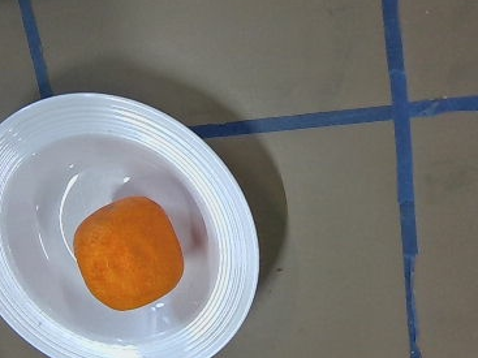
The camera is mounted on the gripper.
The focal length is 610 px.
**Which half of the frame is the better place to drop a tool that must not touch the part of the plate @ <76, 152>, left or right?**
right

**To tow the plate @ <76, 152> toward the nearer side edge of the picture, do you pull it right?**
no

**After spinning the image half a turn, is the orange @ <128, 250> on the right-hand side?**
yes

